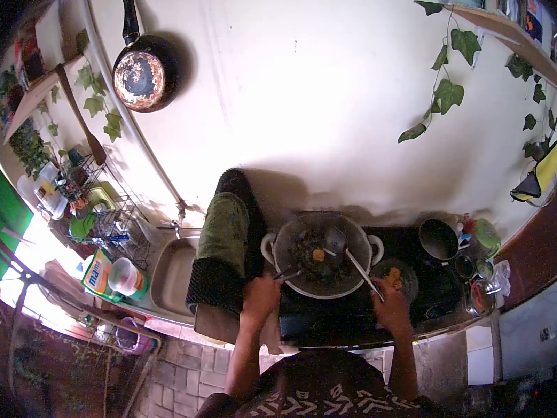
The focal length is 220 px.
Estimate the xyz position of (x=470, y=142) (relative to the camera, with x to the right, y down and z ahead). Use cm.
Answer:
(69.3, -25.3, 51.1)

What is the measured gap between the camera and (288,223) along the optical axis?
740 mm

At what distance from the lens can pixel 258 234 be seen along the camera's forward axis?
2.195 ft

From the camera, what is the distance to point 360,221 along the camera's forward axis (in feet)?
2.458

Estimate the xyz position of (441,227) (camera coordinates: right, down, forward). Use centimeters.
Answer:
(66.6, 7.1, 69.0)

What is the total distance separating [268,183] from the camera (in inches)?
26.53

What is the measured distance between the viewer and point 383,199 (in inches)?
27.29

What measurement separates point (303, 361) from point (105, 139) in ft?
3.462

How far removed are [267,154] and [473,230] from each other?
3.066 ft

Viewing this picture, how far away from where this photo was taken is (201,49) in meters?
0.347

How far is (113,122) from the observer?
0.482 metres

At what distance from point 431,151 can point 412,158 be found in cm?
8.2

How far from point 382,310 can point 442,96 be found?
0.485m

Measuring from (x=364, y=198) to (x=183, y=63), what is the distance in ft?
2.240

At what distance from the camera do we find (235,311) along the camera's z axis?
0.417 meters

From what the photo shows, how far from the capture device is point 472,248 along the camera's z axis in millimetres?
639

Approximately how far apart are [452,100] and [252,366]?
693 mm

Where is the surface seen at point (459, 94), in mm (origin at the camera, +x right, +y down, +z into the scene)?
(347, -229, 256)
